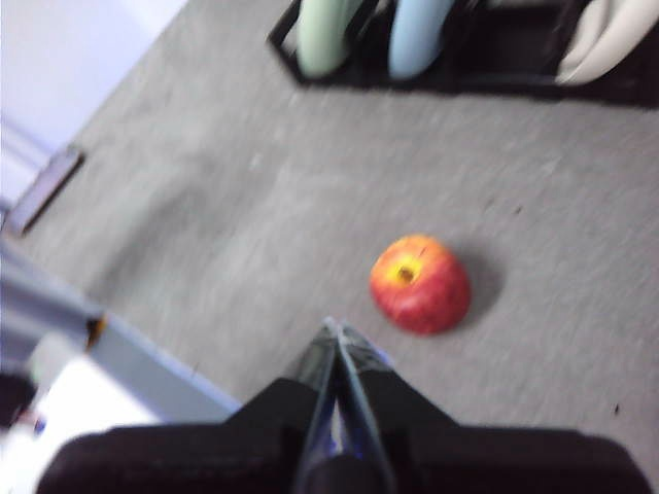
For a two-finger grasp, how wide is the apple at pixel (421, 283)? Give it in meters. 0.075 meters.
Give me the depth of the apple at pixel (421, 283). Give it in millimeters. 322 millimeters.
